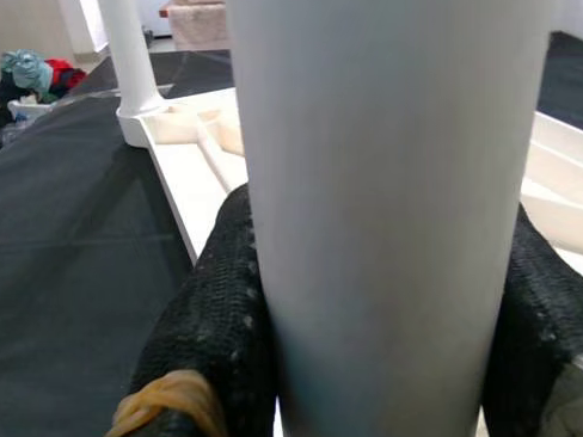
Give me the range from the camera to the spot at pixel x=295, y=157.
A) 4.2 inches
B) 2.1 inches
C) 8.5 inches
B
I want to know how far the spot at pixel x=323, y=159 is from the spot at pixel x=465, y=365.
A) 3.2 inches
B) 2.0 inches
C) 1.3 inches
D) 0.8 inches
C
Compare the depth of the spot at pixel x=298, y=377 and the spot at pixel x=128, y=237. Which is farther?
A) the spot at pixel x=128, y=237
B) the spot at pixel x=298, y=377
A
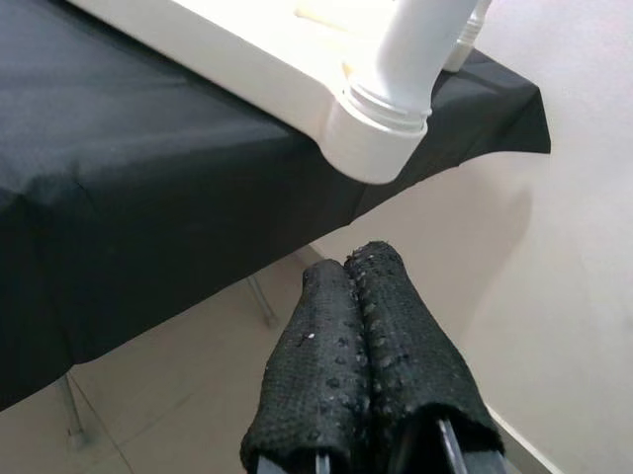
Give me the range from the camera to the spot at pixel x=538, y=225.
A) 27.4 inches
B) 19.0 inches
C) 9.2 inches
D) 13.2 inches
A
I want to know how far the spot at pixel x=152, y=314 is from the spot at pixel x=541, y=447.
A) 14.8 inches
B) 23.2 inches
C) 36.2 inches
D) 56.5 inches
C
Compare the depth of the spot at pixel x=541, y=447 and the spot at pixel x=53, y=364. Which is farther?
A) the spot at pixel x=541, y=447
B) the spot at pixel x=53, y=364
A
